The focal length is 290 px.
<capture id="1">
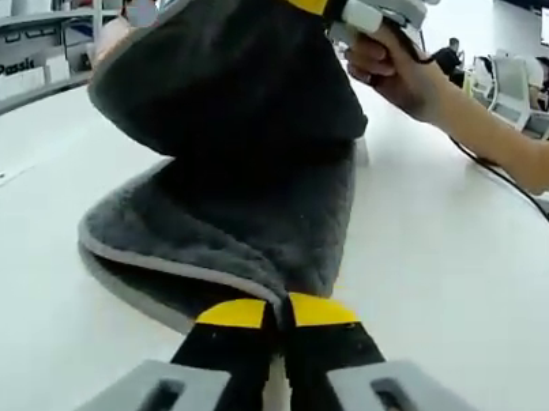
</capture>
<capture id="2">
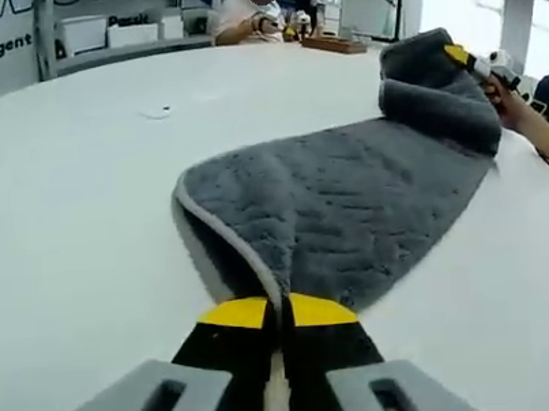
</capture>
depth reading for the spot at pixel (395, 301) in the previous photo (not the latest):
139 mm
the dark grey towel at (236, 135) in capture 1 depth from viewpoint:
224 mm
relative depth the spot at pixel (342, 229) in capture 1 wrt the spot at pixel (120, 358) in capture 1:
82 mm
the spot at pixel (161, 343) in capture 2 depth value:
116 mm
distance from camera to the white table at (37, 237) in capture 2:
152 mm
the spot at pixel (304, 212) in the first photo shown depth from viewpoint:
188 mm
